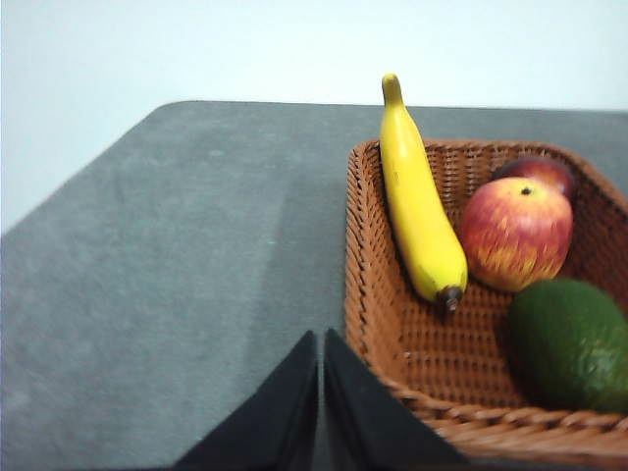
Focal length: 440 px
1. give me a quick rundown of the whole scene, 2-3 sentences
A brown woven-look basket sits on the right side of a grey surface, holding a yellow banana, a red and yellow apple, a darker red fruit and a dark green avocado-like fruit. The left side of the surface is clear. Dark gripper fingers show at the bottom edge of the view.
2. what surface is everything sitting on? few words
A flat grey tabletop
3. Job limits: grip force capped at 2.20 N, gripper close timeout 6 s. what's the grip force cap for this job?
The grip force is capped at 2.20 N.
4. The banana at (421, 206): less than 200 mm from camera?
no
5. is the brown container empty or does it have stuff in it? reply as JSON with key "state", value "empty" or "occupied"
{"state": "occupied"}
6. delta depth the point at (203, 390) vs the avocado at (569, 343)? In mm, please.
40 mm
